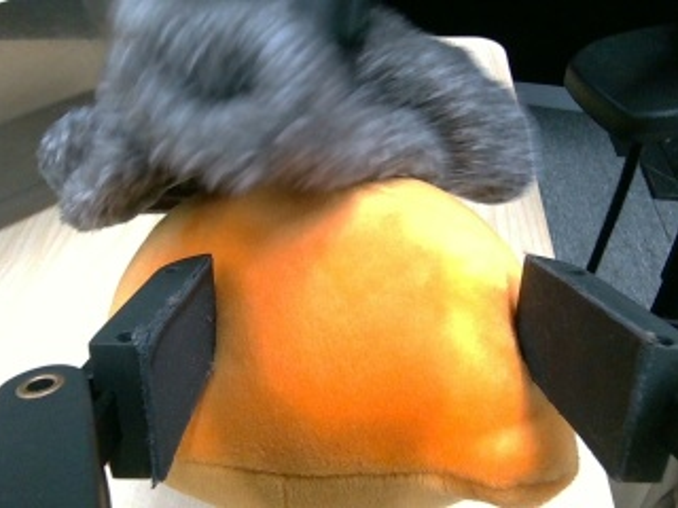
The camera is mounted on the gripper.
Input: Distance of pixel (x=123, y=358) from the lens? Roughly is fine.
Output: 0.06 m.
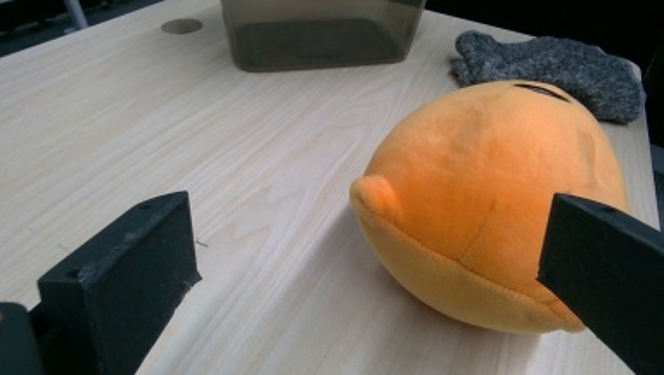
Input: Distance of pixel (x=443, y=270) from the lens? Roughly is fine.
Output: 0.15 m.
